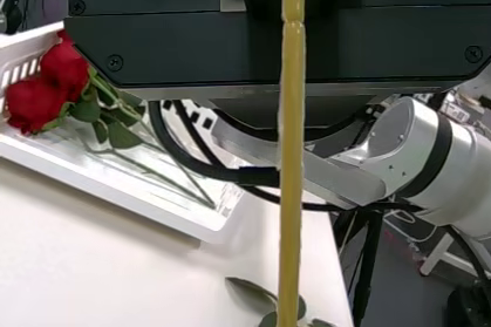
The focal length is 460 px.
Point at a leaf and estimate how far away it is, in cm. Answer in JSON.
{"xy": [117, 136], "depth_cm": 63.1}
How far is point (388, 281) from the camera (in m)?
2.420
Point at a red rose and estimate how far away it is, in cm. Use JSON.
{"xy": [32, 106], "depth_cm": 59.1}
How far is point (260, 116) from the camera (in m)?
0.174
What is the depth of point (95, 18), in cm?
11.8
